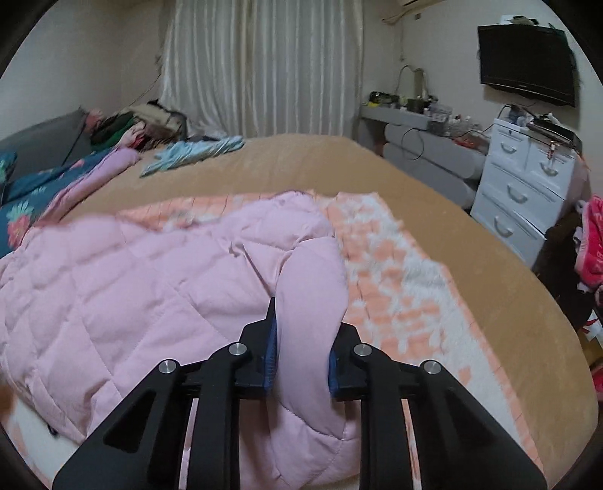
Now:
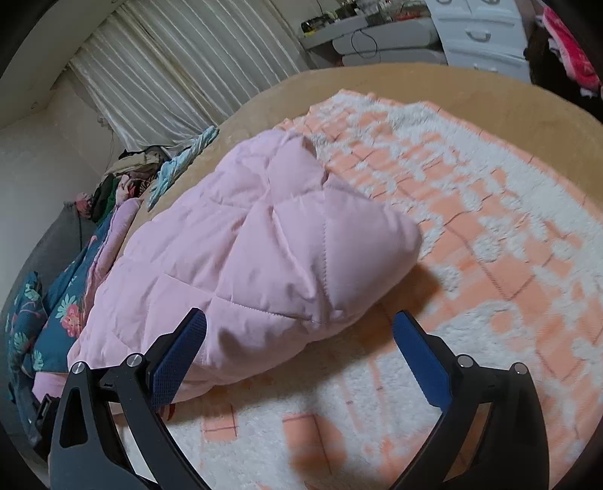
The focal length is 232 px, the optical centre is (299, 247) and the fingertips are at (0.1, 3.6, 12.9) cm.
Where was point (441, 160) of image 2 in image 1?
[427, 338]
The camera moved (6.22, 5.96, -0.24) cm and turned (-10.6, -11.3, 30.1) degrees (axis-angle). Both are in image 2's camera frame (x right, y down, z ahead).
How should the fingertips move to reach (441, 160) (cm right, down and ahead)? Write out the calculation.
Match in image 1: (427, 338)
Lens distortion: too large to triangulate
Depth by eye ≈ 19.5 cm
Right of the camera ≈ 14.7 cm
Down from the camera ≈ -9.0 cm
From the fingertips = (right, down, depth) - fingertips = (14.7, -9.0, 19.5) - (0.1, 3.6, 12.9) = (14.6, -12.6, 6.6) cm
Between the fingers? no
